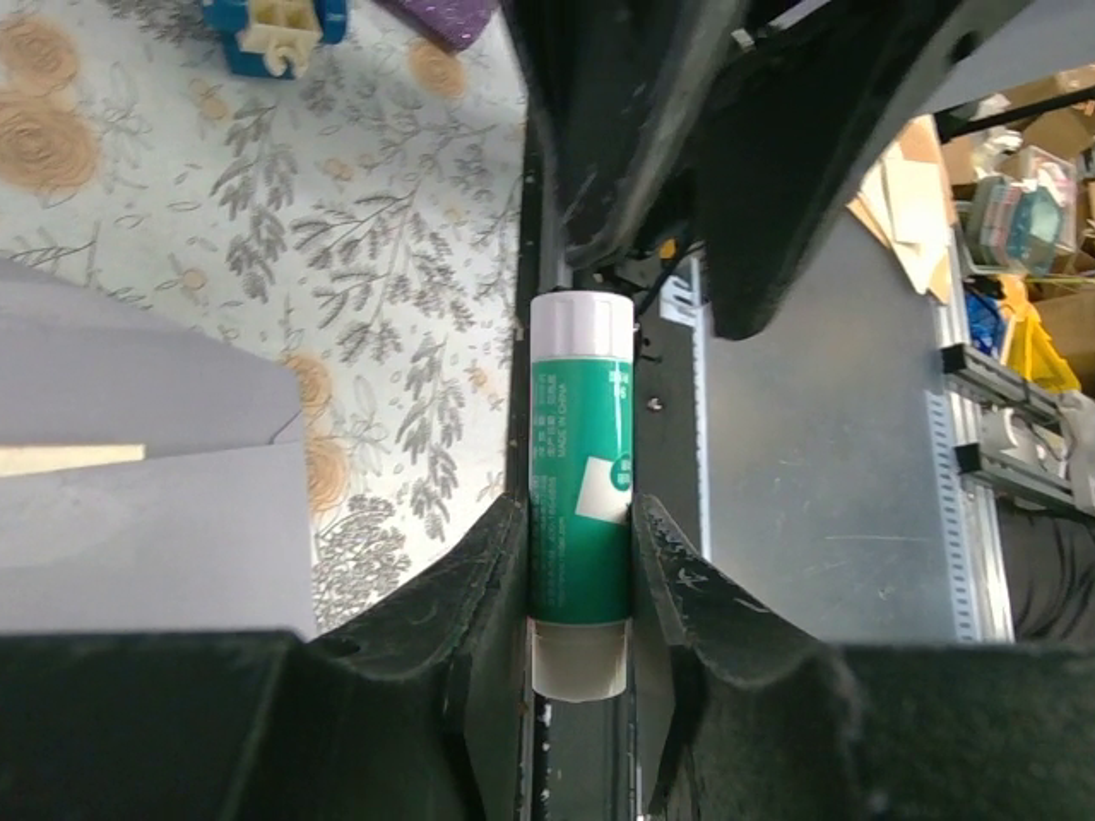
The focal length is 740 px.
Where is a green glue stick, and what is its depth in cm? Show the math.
Position in the image: (579, 608)
Endpoints: (580, 700), (582, 291)
Span in pixels = √((582 - 580)² + (700 - 291)²) = 409 px
True span ≈ 7.4 cm
Depth = focal length · true span / span in pixels = 740 · 7.4 / 409 = 13.4 cm
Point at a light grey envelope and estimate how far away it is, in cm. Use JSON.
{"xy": [156, 543], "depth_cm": 29.1}
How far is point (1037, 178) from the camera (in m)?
2.707
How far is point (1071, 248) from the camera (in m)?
2.922
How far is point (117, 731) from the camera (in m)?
0.031
